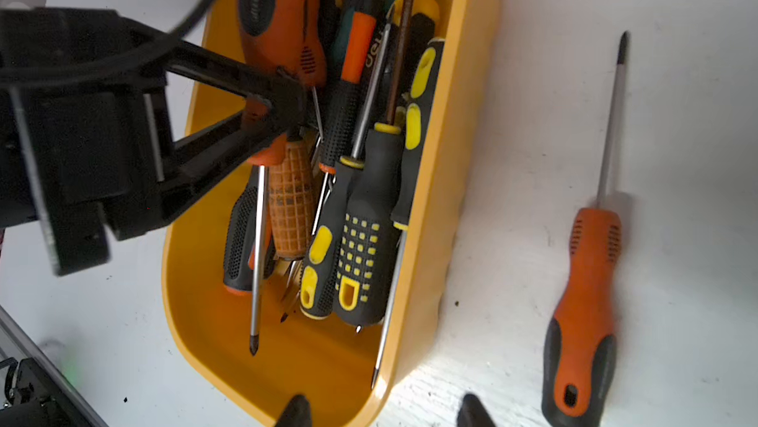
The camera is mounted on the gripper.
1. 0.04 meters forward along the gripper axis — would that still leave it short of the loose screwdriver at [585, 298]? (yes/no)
Yes.
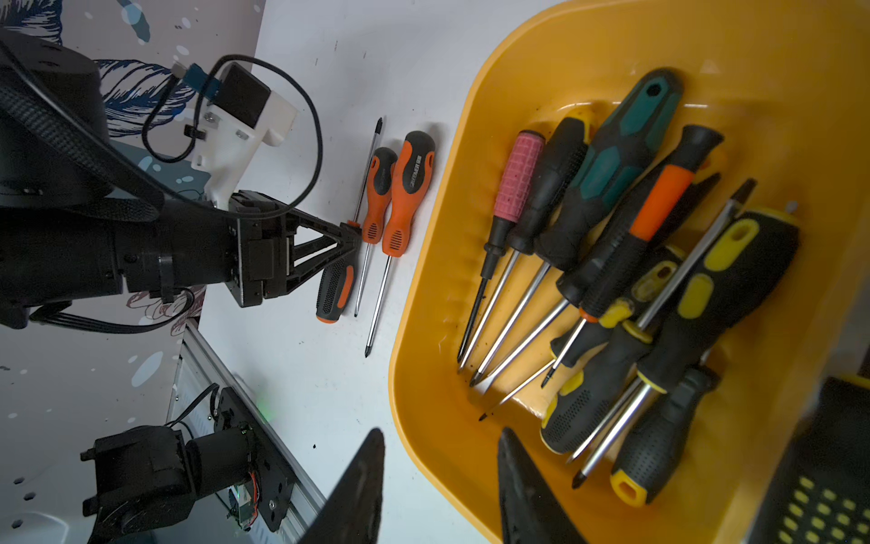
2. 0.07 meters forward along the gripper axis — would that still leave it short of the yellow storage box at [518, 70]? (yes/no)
Yes.
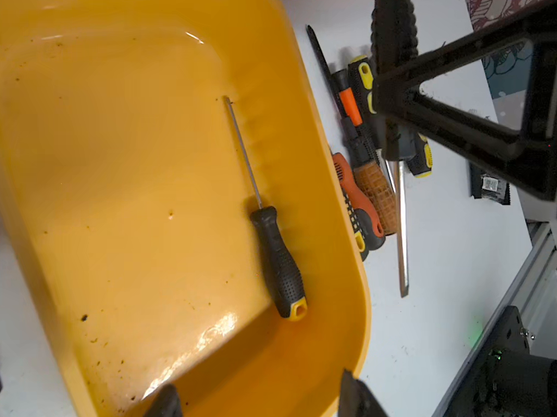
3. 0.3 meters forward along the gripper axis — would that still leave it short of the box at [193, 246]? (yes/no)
No.
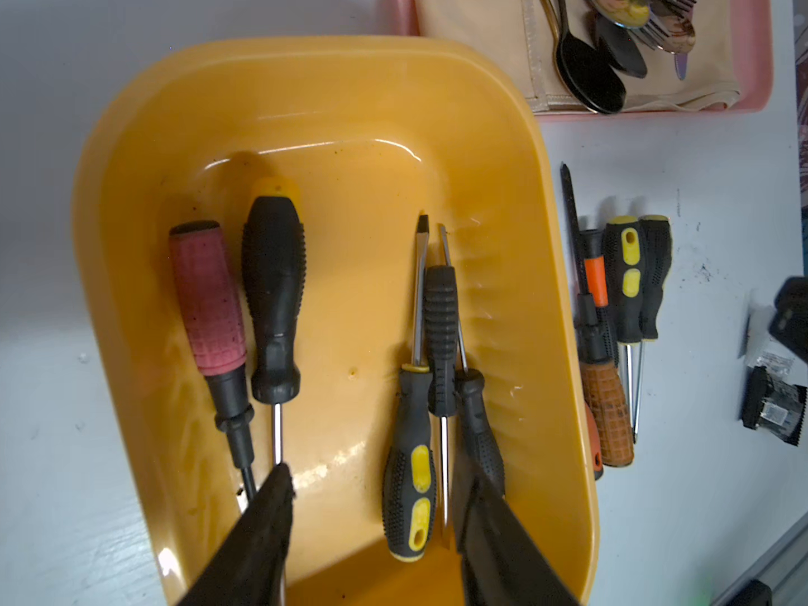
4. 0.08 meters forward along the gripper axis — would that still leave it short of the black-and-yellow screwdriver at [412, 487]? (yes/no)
No.
